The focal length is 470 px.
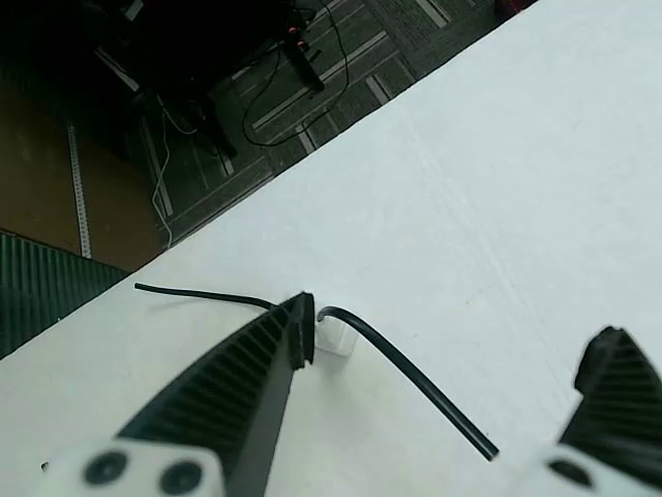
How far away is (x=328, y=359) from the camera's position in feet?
1.022

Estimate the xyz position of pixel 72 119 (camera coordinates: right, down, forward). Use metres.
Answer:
(-0.820, -0.396, 1.435)

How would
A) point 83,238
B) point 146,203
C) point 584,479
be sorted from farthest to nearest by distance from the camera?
1. point 146,203
2. point 83,238
3. point 584,479

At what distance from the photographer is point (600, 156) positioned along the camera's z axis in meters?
0.282

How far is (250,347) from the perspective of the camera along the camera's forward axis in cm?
11.1

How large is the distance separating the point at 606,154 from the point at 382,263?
0.496ft

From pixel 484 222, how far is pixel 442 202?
32 mm

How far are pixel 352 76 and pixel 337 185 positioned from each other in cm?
114.1

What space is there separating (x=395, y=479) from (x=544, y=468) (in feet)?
0.725

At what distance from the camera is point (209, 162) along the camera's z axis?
1536 mm

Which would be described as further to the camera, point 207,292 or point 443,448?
point 207,292

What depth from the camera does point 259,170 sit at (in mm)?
1433

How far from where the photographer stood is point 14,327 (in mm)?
963

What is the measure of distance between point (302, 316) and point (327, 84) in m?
1.395

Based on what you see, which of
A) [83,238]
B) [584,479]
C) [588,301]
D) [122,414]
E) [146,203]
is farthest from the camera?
[146,203]

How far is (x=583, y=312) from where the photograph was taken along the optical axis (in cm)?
25.9

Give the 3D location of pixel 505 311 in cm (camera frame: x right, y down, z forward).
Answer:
(9.7, 3.7, 27.6)

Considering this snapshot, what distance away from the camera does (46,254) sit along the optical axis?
3.524ft

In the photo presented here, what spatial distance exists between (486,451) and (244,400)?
100 millimetres

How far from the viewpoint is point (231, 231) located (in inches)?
15.04

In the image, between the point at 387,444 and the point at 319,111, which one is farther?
the point at 319,111

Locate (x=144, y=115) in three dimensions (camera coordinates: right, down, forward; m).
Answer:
(-0.731, -0.497, 1.746)

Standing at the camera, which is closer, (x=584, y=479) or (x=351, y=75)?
(x=584, y=479)
